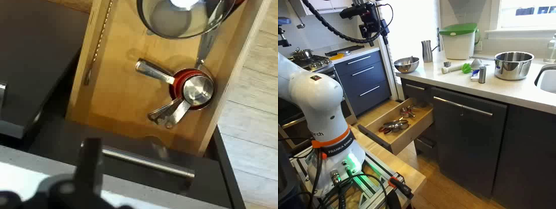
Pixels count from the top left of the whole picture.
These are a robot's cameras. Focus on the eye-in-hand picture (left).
Point (260, 101) and the open drawer at (121, 100) differ in depth, and the closer of them is the open drawer at (121, 100).
Point (234, 206) sits 557 mm from the camera.
The scene depth at point (258, 11) is 617 mm.
